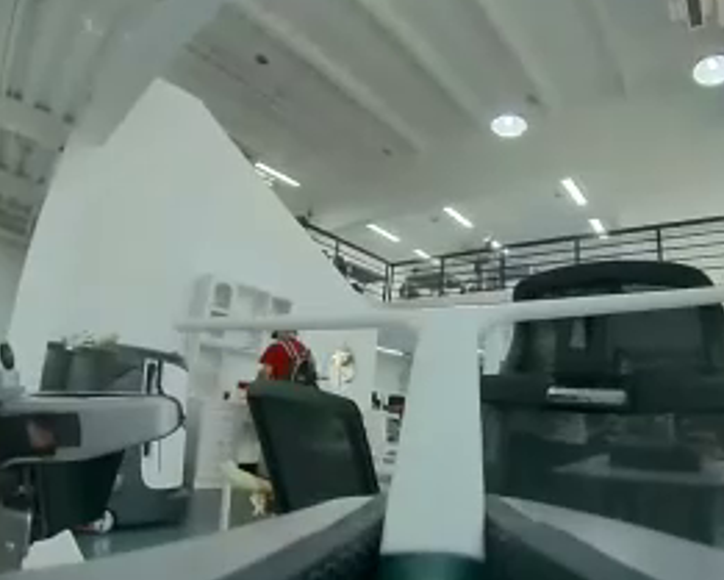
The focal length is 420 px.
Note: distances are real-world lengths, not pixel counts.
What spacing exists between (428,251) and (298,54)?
3.652 metres

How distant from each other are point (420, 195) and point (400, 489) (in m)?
6.753

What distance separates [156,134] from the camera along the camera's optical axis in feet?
11.110

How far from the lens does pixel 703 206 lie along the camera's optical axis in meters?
4.134

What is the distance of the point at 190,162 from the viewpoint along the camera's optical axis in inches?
146.31

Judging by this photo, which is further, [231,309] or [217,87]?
[217,87]

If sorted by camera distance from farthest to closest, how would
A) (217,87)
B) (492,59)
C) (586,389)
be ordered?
(217,87) > (492,59) > (586,389)

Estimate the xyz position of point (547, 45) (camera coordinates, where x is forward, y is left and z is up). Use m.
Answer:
(4.417, -2.202, 3.075)

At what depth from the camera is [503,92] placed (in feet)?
17.926

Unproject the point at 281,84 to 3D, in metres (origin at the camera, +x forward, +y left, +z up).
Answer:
(5.808, 1.236, 2.959)

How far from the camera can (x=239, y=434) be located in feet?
12.262

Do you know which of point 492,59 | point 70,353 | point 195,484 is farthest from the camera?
point 492,59

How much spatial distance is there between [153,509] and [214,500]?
0.840 meters

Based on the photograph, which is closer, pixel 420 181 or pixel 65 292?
pixel 65 292

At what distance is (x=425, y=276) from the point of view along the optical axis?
270.66 inches

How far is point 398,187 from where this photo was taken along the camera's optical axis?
6857mm

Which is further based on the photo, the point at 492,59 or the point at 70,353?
the point at 492,59

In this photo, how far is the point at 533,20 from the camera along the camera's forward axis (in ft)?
13.589

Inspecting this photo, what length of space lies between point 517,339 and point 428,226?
6362mm

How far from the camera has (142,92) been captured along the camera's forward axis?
2076 mm

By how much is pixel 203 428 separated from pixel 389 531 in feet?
12.653

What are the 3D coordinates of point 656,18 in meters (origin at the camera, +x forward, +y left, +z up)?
(3.436, -3.132, 3.093)

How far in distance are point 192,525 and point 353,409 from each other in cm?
244.4
